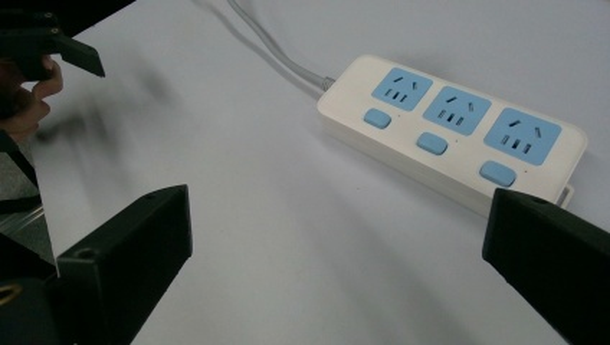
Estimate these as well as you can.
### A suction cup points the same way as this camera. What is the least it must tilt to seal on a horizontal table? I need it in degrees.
32

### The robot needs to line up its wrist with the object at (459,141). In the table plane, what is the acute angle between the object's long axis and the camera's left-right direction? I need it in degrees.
39

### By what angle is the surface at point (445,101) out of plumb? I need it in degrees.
89

